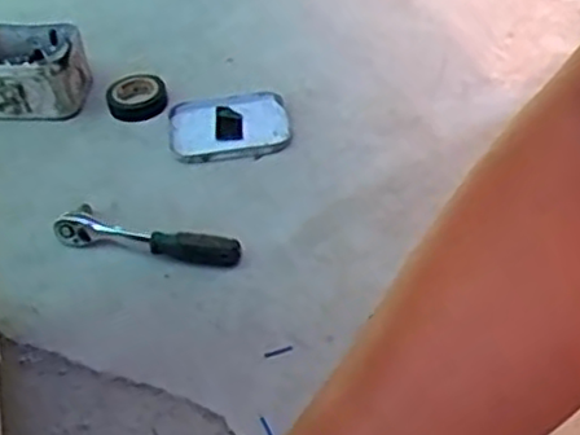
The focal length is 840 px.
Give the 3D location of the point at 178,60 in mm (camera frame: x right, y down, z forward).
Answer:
(-111, -156, 831)

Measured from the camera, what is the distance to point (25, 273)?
64.3 centimetres

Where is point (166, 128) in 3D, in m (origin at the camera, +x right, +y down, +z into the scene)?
(-0.113, -0.081, 0.765)

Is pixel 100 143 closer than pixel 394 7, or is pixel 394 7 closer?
pixel 100 143

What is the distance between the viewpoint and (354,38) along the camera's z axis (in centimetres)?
84.1

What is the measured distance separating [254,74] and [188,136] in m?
0.10

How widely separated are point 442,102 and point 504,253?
1.663ft

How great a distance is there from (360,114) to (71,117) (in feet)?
0.88

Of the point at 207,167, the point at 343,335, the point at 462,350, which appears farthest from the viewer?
the point at 207,167

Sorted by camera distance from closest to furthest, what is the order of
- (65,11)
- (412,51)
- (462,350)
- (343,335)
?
(462,350)
(343,335)
(412,51)
(65,11)

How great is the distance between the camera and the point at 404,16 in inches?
34.33

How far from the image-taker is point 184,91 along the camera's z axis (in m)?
0.79

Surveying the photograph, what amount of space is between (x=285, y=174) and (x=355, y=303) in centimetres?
15.3

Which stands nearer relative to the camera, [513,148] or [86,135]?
[513,148]

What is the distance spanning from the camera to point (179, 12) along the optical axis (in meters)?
0.89

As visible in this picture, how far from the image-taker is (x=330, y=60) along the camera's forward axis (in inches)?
32.35

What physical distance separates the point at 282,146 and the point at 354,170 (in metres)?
0.07

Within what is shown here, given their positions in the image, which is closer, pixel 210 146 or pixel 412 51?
pixel 210 146

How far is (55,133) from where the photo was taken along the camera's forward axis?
0.77 meters

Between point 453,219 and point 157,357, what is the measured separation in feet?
1.11

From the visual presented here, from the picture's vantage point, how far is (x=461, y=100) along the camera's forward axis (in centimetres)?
76.9

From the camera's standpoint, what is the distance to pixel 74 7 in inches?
35.80

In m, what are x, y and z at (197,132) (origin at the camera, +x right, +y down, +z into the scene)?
(-0.084, -0.076, 0.755)
